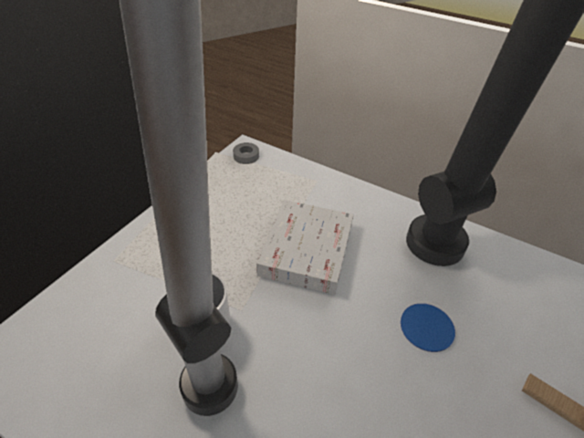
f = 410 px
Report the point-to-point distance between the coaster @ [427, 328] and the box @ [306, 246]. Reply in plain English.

It comes to 9.5 in.

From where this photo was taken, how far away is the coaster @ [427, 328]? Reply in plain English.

About 25.8 in.

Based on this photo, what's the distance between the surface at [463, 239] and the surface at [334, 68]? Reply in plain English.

~23.6 in

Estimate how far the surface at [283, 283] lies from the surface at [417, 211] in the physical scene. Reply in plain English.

Just about 13.3 in.

